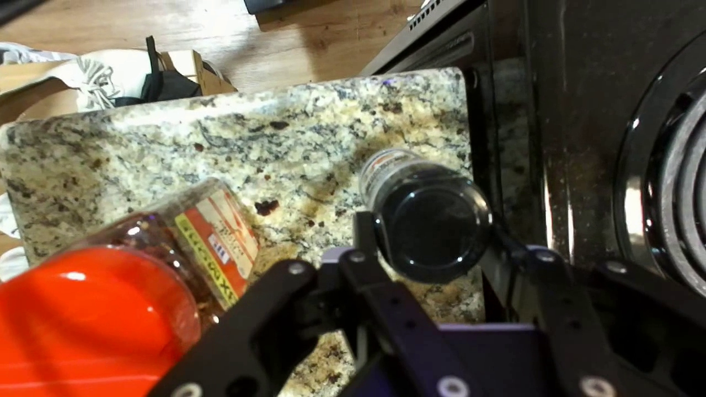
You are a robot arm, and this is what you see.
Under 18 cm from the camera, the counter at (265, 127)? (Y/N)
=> N
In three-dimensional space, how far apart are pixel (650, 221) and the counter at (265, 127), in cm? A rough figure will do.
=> about 22 cm
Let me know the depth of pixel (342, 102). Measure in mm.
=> about 247 mm
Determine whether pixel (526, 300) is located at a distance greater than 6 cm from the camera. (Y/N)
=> Y
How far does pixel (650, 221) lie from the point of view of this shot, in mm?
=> about 219 mm
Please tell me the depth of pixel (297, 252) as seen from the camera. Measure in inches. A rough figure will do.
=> about 10 in
